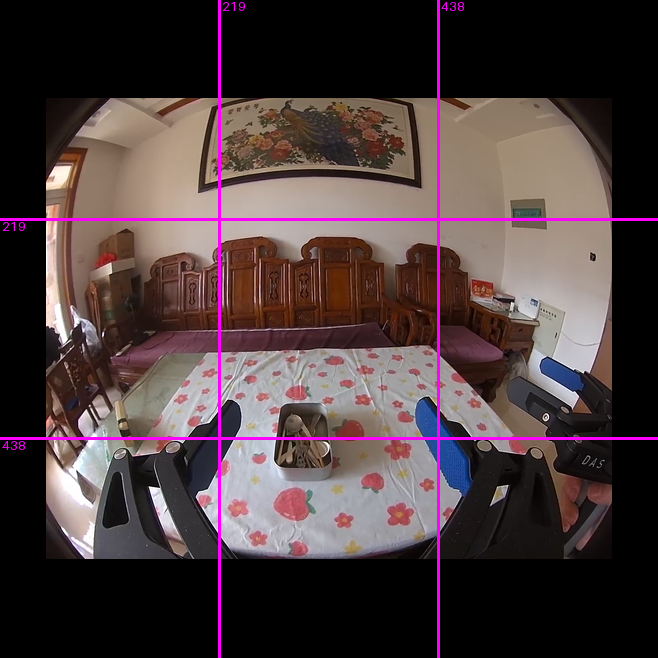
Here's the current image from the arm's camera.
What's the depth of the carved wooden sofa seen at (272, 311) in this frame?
Approximately 1.55 m
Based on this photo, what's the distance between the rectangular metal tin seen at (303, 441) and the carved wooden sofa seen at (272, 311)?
Approximately 1.21 m
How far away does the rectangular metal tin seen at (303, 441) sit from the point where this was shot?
Approximately 0.48 m
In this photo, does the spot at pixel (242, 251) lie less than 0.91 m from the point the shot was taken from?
No
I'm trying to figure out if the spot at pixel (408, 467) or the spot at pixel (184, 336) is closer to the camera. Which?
The spot at pixel (408, 467)
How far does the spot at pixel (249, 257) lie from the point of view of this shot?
Approximately 1.47 m
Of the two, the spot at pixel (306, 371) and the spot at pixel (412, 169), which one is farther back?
The spot at pixel (412, 169)
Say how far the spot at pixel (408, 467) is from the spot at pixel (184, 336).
Approximately 1.65 m
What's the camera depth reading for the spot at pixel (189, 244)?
Approximately 1.42 m
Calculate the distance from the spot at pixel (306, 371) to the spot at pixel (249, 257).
Approximately 1.10 m
